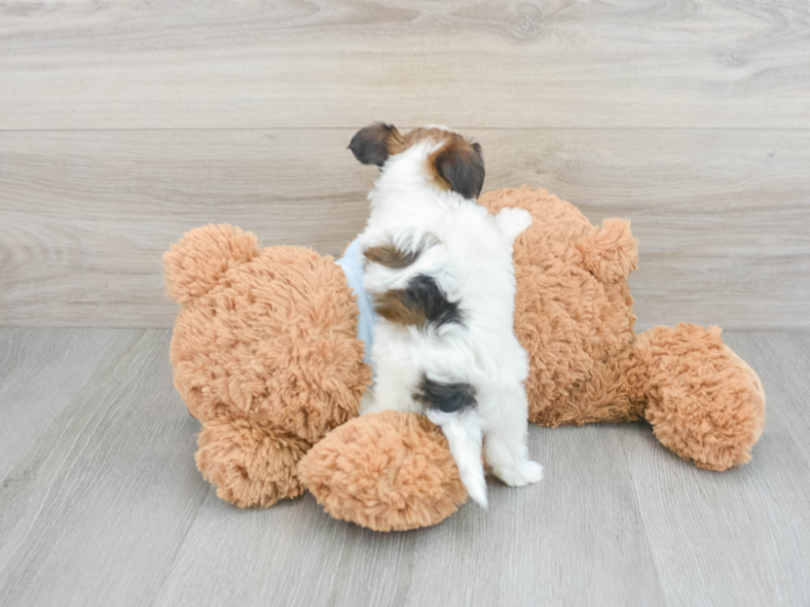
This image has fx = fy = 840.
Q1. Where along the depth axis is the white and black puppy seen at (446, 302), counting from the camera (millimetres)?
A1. approximately 579 mm

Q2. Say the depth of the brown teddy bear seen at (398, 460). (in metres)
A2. approximately 0.567 m

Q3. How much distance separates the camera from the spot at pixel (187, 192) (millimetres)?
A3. approximately 796 mm

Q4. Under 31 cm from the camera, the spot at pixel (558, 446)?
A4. no

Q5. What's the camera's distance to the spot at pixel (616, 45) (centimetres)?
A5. approximately 74.7 cm

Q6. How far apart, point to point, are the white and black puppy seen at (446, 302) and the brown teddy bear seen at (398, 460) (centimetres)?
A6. approximately 11.3 cm

